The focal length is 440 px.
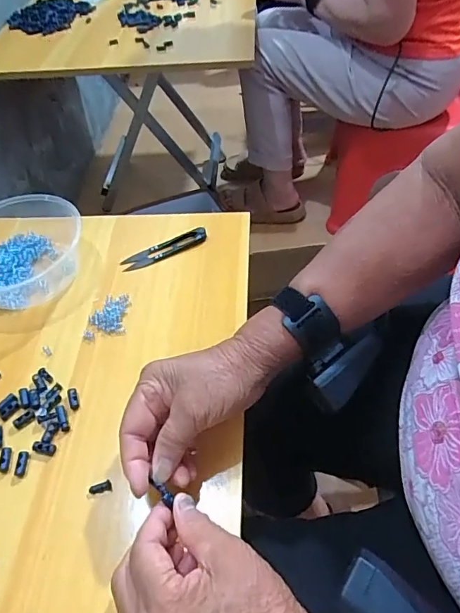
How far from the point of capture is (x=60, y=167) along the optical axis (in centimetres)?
125.9

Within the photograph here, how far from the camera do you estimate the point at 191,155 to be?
1.48 metres

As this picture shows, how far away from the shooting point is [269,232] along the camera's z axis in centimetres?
124.0

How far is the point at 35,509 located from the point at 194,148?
1285 mm

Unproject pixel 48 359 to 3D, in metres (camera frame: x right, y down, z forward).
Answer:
(-0.176, 0.050, 0.431)

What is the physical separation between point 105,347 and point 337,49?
33.06 inches

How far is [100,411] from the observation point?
396mm

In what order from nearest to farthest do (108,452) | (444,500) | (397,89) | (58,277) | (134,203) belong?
1. (444,500)
2. (108,452)
3. (58,277)
4. (397,89)
5. (134,203)

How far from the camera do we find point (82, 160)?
1385mm

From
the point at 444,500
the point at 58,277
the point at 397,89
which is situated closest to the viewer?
the point at 444,500

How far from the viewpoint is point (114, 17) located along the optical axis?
96.9 cm

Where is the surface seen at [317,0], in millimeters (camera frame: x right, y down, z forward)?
(177, -624, 871)

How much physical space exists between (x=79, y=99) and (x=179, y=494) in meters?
1.38

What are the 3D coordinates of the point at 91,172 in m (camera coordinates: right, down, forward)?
(-0.450, -0.438, 1.422)

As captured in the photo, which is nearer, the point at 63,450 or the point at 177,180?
the point at 63,450

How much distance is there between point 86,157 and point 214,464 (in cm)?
131.4

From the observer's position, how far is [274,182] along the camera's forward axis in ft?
3.92

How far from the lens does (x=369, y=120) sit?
93.5cm

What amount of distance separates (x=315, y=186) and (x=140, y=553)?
4.079 ft

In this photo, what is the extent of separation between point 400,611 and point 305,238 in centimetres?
108.3

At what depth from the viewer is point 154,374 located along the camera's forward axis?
0.33m

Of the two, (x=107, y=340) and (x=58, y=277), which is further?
(x=58, y=277)

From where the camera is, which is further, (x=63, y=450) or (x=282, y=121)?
(x=282, y=121)
